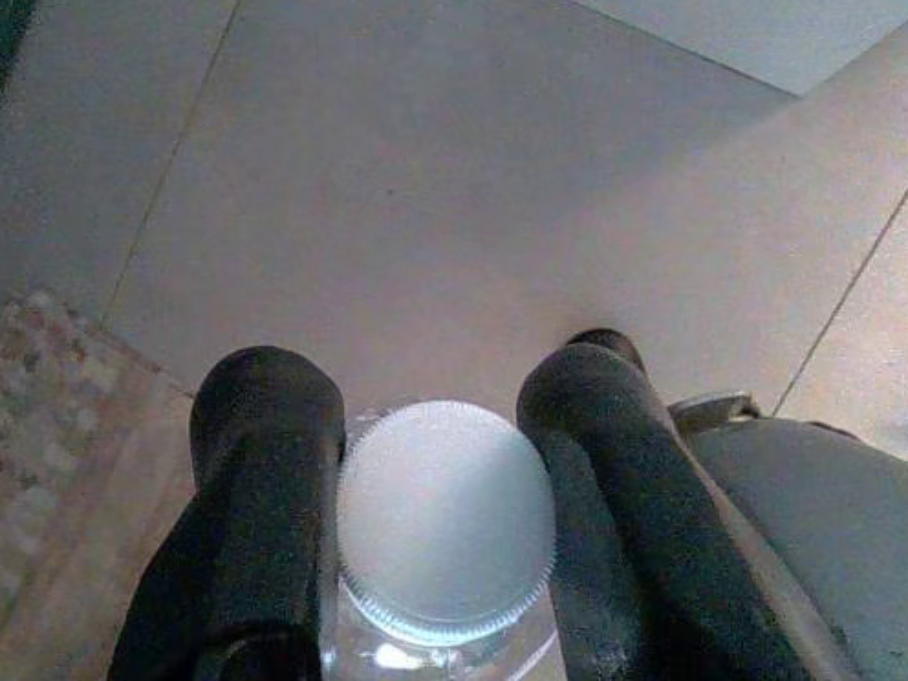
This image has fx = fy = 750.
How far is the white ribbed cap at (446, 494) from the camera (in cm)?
8.9
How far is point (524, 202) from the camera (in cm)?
64.3
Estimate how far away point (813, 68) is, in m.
0.521
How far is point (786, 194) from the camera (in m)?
0.609
